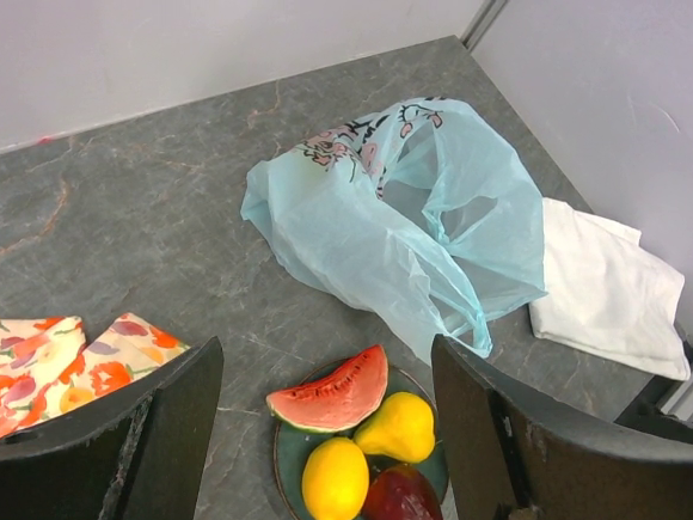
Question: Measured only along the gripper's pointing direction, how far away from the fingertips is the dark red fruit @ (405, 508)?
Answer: About 4.5 cm

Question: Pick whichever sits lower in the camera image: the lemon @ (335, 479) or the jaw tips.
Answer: The lemon @ (335, 479)

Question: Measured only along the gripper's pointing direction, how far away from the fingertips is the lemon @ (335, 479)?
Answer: About 6.7 cm

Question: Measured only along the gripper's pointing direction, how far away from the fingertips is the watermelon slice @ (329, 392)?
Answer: About 15.6 cm

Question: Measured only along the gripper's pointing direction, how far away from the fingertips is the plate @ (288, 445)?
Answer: About 10.9 cm

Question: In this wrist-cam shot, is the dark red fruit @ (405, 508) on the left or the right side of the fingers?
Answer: Right

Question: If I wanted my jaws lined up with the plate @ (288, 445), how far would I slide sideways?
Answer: Left: 4.3 cm

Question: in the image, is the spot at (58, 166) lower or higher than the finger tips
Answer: Higher

